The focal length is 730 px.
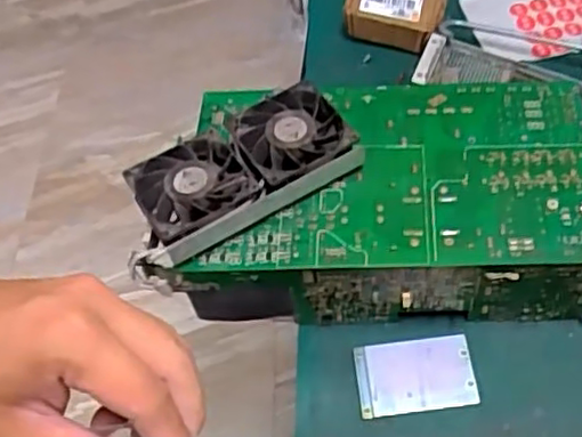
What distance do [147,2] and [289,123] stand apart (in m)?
1.737

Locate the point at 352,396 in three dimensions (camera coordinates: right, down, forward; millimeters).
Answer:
(57, 166, 671)

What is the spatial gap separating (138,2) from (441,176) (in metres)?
1.797

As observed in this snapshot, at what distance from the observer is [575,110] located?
68.4 centimetres

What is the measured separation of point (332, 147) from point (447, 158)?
0.374 ft

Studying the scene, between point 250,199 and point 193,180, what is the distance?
54 mm

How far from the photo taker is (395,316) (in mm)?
699

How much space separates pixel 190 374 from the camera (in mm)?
325

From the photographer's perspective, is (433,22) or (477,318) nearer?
(477,318)

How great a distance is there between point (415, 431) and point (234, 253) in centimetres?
23.0

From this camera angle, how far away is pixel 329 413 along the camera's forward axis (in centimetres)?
66.8

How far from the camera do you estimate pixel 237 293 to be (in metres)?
0.678

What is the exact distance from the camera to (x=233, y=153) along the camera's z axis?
661 millimetres

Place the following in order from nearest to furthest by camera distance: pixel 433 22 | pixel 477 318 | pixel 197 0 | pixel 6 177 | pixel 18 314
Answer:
1. pixel 18 314
2. pixel 477 318
3. pixel 433 22
4. pixel 6 177
5. pixel 197 0

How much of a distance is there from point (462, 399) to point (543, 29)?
52.3cm

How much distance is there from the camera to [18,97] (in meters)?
2.061

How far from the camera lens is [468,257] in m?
0.609

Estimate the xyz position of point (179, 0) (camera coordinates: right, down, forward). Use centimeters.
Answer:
(-32.3, -64.2, 222.4)

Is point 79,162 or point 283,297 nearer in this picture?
point 283,297

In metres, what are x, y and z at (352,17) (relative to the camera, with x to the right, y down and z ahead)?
(0.078, -0.252, 0.921)

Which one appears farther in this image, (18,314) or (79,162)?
(79,162)

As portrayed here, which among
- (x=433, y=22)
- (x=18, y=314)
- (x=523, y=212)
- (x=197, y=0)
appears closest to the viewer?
(x=18, y=314)

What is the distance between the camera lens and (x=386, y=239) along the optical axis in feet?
2.059
